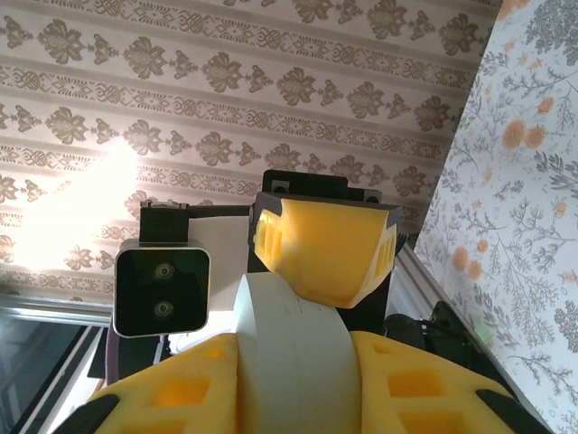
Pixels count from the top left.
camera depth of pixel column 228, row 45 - 24.3 inches
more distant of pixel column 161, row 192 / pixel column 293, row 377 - pixel column 161, row 192
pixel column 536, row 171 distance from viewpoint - 17.3 inches
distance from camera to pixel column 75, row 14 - 22.8 inches
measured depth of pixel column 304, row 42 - 24.5 inches
